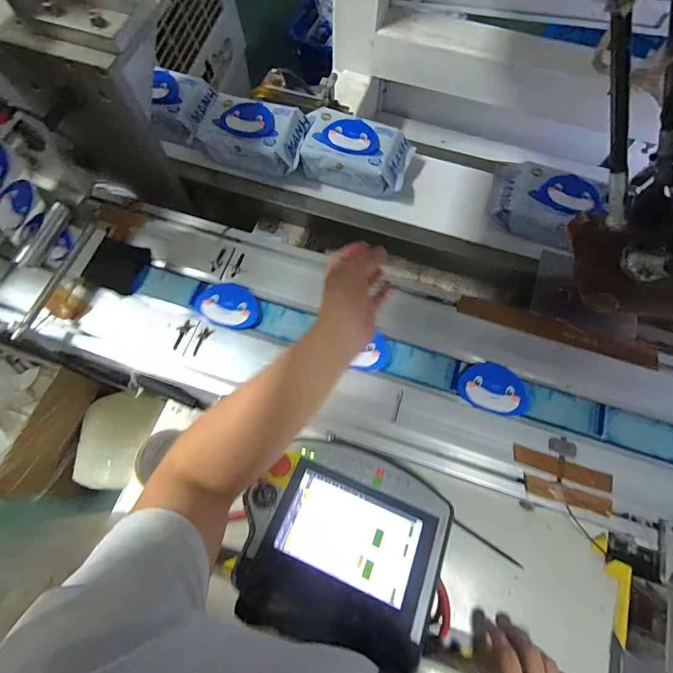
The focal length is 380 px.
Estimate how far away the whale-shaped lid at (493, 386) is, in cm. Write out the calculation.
Edge pixels: (457, 377), (531, 400)
True span: about 10.6 cm
Span in pixels = sqrt((531 - 457)^2 + (400 - 377)^2) = 77 px
Distance = focal length * true span / span in pixels = 380 * 10.6 / 77 = 52.3 cm
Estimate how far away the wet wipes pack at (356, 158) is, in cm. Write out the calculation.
Edge pixels: (303, 140), (407, 171)
True span: about 19.4 cm
Span in pixels = sqrt((407 - 303)^2 + (171 - 140)^2) = 109 px
Distance = focal length * true span / span in pixels = 380 * 19.4 / 109 = 67.6 cm
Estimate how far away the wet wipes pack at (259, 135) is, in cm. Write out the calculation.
Edge pixels: (198, 126), (301, 146)
True span: about 18.7 cm
Span in pixels = sqrt((301 - 198)^2 + (146 - 126)^2) = 105 px
Distance = focal length * true span / span in pixels = 380 * 18.7 / 105 = 67.7 cm
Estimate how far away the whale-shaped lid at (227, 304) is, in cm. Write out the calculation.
Edge pixels: (192, 300), (262, 316)
True span: about 10.7 cm
Span in pixels = sqrt((262 - 192)^2 + (316 - 300)^2) = 72 px
Distance = focal length * true span / span in pixels = 380 * 10.7 / 72 = 56.5 cm
